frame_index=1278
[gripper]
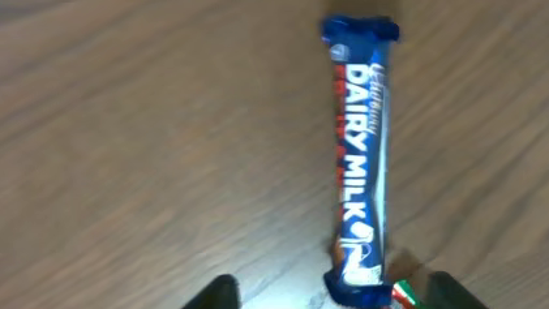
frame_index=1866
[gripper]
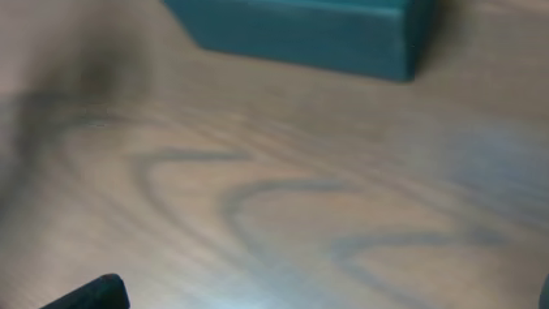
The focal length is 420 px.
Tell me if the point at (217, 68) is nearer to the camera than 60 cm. Yes.
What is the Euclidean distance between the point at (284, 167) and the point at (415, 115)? About 10.9 cm.
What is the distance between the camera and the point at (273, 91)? About 36.8 cm.
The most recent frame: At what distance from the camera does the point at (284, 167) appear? About 33.5 cm.
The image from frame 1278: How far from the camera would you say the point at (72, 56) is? About 23.7 cm.
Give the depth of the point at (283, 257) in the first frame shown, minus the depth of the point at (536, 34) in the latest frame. -6.7 cm.
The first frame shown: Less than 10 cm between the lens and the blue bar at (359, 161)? No.
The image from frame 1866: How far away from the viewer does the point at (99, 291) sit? About 9.0 cm.
